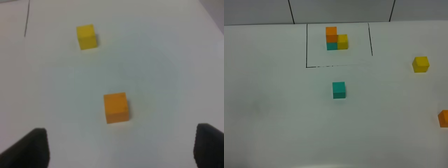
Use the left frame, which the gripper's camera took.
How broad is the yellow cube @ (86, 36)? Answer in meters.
0.035 m
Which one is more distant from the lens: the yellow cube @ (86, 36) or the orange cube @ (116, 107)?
The yellow cube
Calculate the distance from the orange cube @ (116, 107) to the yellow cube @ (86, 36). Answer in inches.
6.7 in
